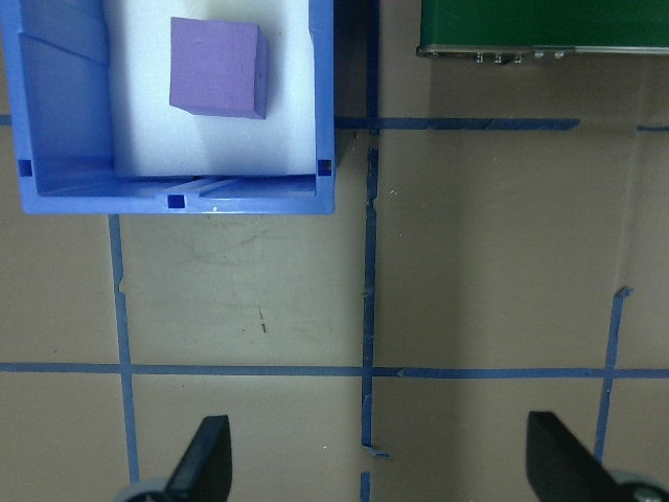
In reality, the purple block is seven centimetres wide.
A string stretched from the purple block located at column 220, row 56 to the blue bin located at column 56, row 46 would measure eleven centimetres.
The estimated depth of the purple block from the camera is thirty-five centimetres.
